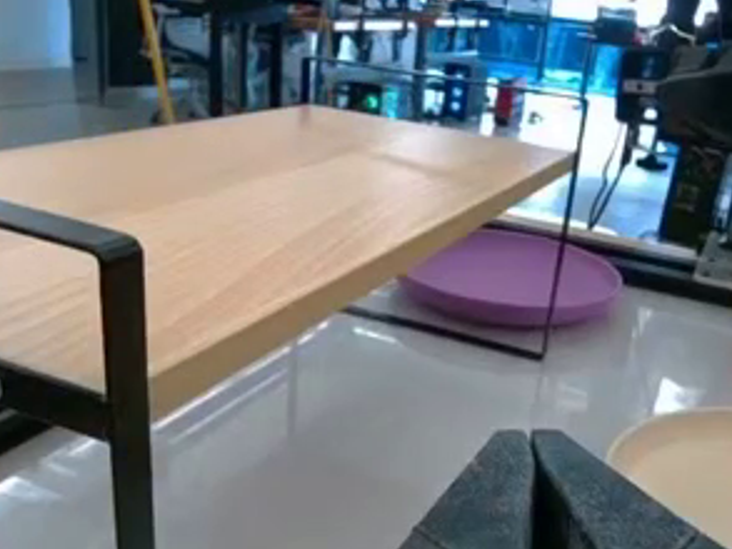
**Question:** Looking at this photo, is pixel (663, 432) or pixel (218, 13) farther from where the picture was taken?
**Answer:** pixel (218, 13)

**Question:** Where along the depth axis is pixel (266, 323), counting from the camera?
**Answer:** 228 millimeters

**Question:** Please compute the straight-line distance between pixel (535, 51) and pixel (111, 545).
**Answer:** 4155 millimeters

